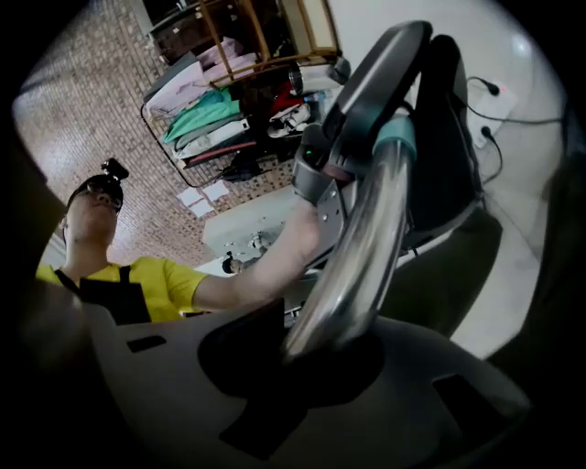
- What's the range from the camera to the point at [226, 198]?
1: 1.62 m
2: 0.75 m
3: 1.10 m
- 1: 1.62 m
- Depth to the point at [237, 120], please.
1: 0.08 m
2: 0.17 m
3: 0.75 m
4: 0.35 m
- 3: 0.75 m
- Which is closer to the camera if you compare the point at [274, 131] and the point at [258, 201]?
1: the point at [274, 131]
2: the point at [258, 201]
- 1: the point at [274, 131]
- The point at [209, 226] is how far from the camera?
1: 1.65 m
2: 2.34 m
3: 1.17 m
4: 3.30 m
- 1: 1.65 m
